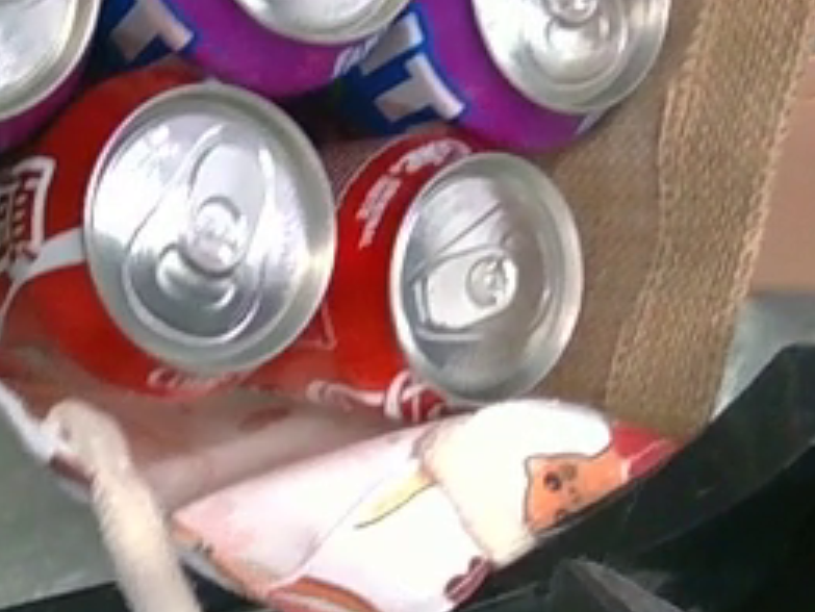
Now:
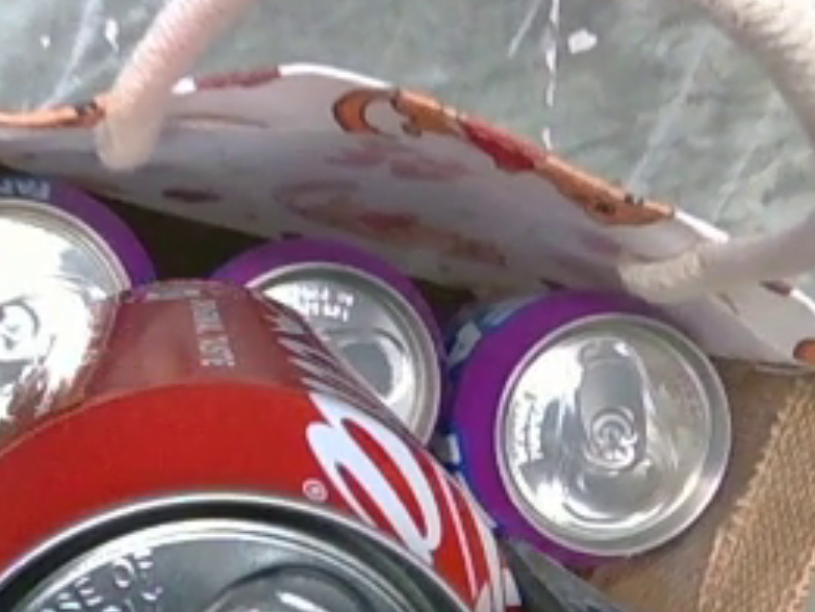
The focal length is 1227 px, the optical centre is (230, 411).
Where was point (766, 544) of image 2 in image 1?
[732, 77]
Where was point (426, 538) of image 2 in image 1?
moved
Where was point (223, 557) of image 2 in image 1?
moved
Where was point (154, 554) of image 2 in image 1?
moved
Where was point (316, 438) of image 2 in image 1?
moved
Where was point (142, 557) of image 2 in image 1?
moved
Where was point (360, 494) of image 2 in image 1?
moved
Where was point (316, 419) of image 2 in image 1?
moved
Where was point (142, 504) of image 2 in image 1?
moved
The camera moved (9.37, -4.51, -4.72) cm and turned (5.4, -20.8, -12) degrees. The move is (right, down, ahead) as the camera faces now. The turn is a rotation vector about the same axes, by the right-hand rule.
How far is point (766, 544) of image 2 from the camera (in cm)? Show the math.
In image 1: (732, 77)
Lens distortion: small
Corrected for the turn = (732, 77) rotated by (-5.4, 20.8, 12) degrees = (1424, 318)
Parallax in x = 1424 − 766 = 658 px
Pixels from centre = 1424 − 230 = 1194 px
Depth = (focal length × move right − pixels from centre × move ahead) / parallax = (1227 × 9.37 − 1194 × (-4.72)) / 658 = (11496.99 − (-5635.68)) / 658 = 17132.67 / 658 = 26.0 cm
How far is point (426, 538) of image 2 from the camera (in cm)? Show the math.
In image 1: it moved, so can't triangulate
Estimated depth ≈ 11.2 cm
